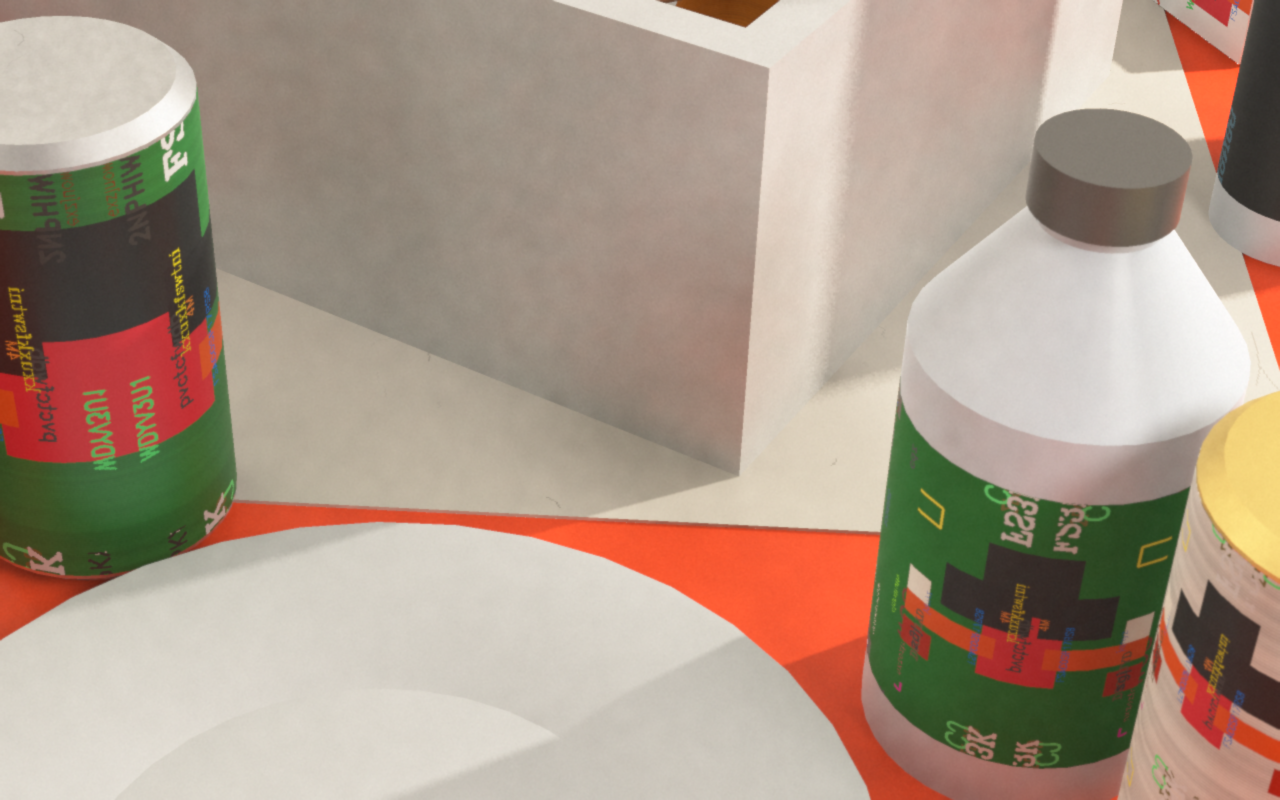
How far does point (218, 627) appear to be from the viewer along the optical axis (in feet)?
1.67

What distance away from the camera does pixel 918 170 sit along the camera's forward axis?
61.7 centimetres

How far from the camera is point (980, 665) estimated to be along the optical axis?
464 millimetres

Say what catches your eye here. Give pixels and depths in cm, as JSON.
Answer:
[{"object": "bottle", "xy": [1046, 473], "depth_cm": 42.9}]

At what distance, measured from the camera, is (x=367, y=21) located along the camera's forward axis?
0.56 m

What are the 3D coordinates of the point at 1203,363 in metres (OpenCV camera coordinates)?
(0.110, -0.007, 0.430)

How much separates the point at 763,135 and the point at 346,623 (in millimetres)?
149

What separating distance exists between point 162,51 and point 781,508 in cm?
19.2

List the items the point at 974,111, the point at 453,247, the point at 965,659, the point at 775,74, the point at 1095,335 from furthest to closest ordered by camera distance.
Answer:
the point at 974,111 > the point at 453,247 > the point at 775,74 > the point at 965,659 > the point at 1095,335

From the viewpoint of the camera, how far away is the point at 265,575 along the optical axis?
52.2cm

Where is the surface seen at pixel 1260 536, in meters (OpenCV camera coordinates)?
(0.106, 0.023, 0.377)

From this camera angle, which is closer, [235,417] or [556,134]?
[556,134]

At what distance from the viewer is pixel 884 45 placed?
56.1cm

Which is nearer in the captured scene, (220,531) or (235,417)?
(220,531)

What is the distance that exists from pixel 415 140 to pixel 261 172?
6.0cm

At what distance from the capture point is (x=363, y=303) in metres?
0.62

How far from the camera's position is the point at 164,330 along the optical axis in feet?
1.64

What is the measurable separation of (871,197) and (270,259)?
0.17 metres
